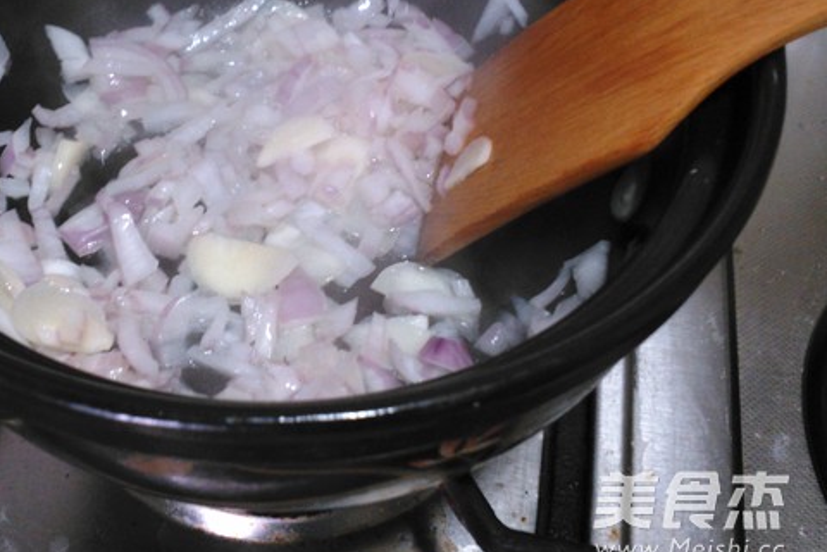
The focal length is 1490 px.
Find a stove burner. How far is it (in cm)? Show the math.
Location: (285, 523)
Opposite edges: (143, 502), (433, 492)
Apparent size = √((433 − 143)² + (502 − 492)²) = 290 px
Actual size ≈ 8.0 cm
Depth = focal length × actual size ÷ apparent size = 1490 × 8.0 ÷ 290 = 41.1 cm
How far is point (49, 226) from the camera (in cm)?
44.5
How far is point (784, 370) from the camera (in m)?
0.432
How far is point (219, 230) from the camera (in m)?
0.450
